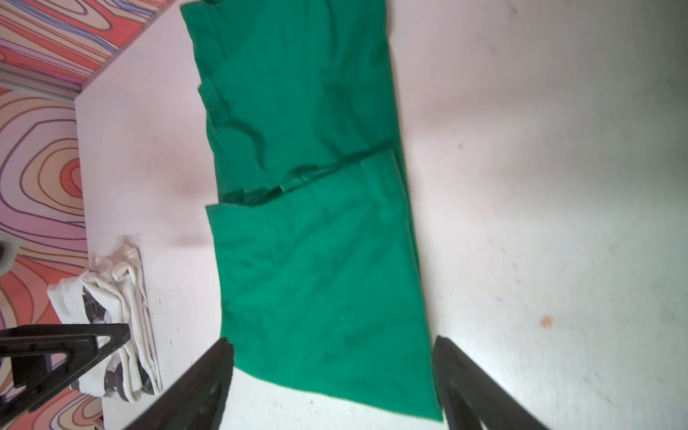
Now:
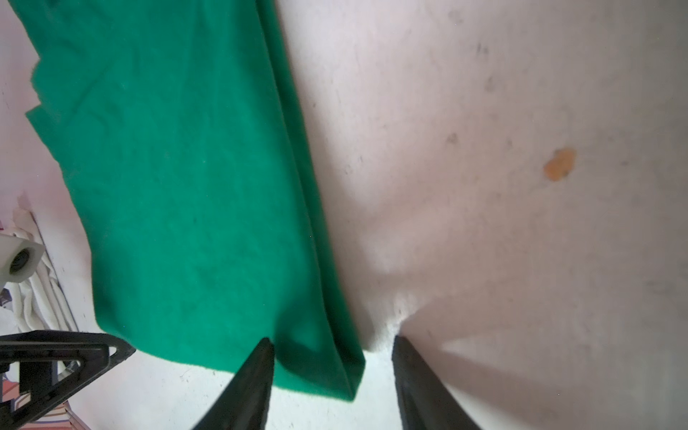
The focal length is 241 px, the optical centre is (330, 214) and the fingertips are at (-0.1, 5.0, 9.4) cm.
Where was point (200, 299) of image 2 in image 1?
[343, 352]
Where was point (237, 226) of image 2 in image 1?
[378, 316]
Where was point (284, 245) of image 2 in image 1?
[411, 334]
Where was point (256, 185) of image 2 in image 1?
[395, 301]
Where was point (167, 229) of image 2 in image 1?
[324, 307]
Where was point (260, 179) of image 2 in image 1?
[398, 298]
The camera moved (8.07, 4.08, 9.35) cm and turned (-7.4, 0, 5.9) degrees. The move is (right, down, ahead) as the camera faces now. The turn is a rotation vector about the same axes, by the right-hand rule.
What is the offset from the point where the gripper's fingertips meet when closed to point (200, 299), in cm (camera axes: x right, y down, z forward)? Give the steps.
Match in image 1: (343, 352)
Lens distortion: small
With the camera's turn undone = (343, 352) rotated by (7.4, 0, -5.9) degrees = (354, 311)
Shift in x = 354 - 200 = 154 px
Pixels from centre = 354 - 330 = 24 px
Depth = (focal length * move right - pixels from centre * move ahead) / shift = (241 * 8.07 - 24 * 9.35) / 154 = (1944.87 - 224.4) / 154 = 1720.47 / 154 = 11.2 cm
Right of the camera: about -6.0 cm
Down from the camera: about 3.7 cm
From the fingertips = (right, down, depth) - fingertips = (-6.0, 3.7, 11.2) - (-0.1, 5.0, 9.4) = (-5.9, -1.3, 1.8) cm
Between the fingers? no
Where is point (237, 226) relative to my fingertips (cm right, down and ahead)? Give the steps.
Match in image 1: (378, 316)
Lens distortion: small
With the camera's turn undone = (378, 316) rotated by (7.4, 0, -5.9) degrees = (384, 276)
Shift in x = 384 - 237 = 147 px
Pixels from centre = 384 - 330 = 54 px
Depth = (focal length * move right - pixels from centre * move ahead) / shift = (241 * 8.07 - 54 * 9.35) / 147 = (1944.87 - 504.9) / 147 = 1439.97 / 147 = 9.8 cm
Right of the camera = (x - centre x) * depth / focal length = (237 - 330) * 9.8 / 241 = -3.8 cm
Down from the camera = (y - centre y) * depth / focal length = (226 - 214) * 9.8 / 241 = 0.5 cm
From the fingertips = (right, down, depth) - fingertips = (-3.8, 0.5, 9.8) - (-0.1, 5.0, 9.4) = (-3.7, -4.5, 0.4) cm
Between the fingers? no
